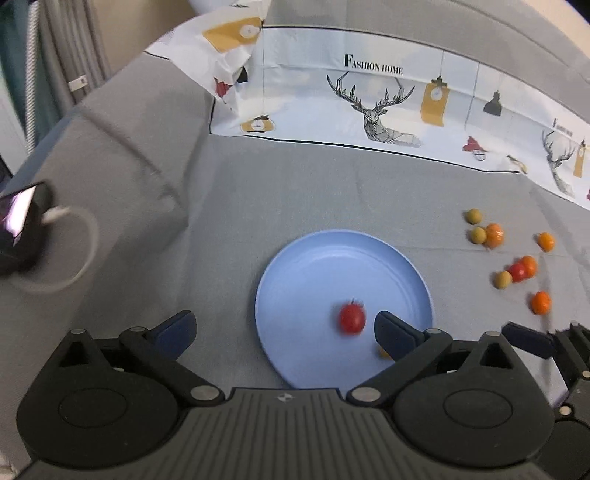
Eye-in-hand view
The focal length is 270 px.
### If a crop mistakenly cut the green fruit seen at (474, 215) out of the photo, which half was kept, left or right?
left

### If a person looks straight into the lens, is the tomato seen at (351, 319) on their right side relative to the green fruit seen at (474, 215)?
yes

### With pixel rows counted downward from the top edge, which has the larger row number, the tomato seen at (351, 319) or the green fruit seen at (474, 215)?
the tomato

